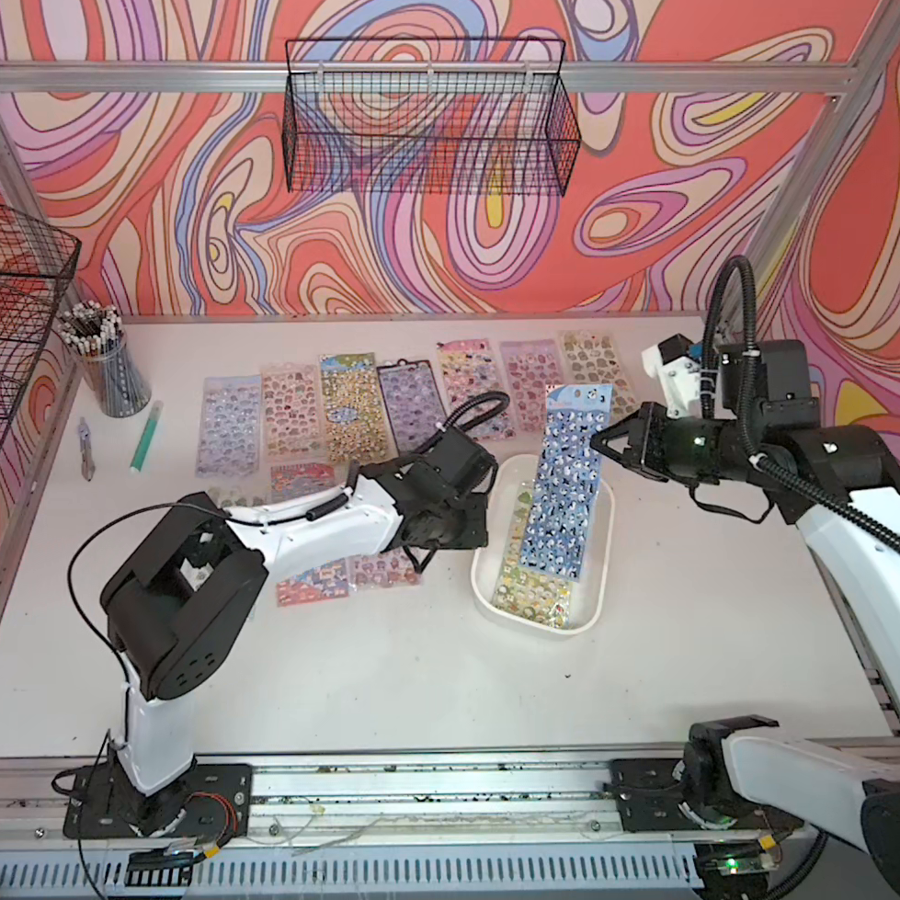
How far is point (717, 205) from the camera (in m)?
1.096
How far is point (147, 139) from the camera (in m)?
0.998
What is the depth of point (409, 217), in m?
1.118
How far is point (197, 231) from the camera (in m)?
1.128
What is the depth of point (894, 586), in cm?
44.5
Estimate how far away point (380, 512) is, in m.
0.613
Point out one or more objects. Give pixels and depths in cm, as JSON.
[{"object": "blue grey pen", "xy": [84, 432], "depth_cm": 105.4}, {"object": "mesh pen cup with pens", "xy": [95, 334], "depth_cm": 96.1}]
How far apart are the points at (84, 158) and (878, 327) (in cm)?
114.1
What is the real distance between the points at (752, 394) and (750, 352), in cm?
3.5
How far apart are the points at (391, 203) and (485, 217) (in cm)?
16.0
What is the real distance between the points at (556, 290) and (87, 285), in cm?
84.3
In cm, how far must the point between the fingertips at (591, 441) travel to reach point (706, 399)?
13.0
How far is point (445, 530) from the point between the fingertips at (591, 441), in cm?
19.0
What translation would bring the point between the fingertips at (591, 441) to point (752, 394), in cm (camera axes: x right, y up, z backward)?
7.4, 5.5, 18.6
